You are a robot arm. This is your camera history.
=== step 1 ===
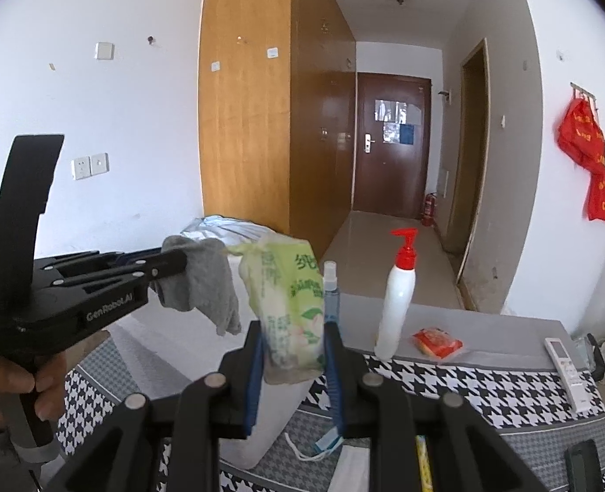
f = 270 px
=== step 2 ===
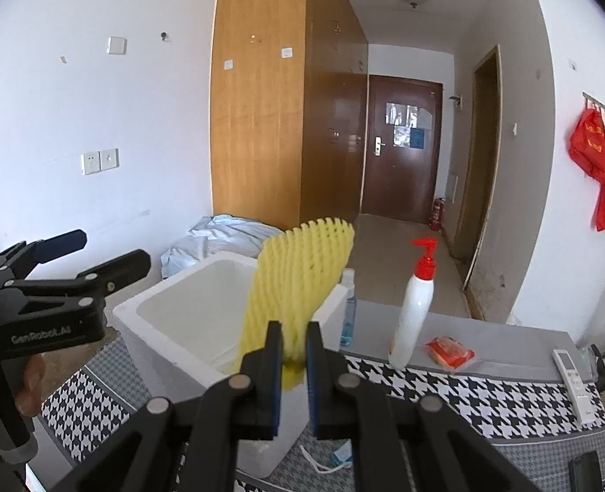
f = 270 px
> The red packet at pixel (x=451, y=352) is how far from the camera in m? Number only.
0.360
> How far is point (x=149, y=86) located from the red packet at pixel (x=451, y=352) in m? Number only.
1.462
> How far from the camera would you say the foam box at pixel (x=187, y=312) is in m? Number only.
0.284
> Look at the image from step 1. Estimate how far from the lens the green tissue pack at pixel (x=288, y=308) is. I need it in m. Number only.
0.118
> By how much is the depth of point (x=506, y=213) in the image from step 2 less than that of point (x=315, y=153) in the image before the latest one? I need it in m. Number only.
0.470
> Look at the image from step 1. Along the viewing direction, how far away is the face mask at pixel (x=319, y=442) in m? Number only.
0.235
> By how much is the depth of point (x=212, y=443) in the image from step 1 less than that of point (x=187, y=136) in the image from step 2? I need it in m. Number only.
1.245
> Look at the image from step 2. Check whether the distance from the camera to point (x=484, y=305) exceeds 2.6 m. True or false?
false
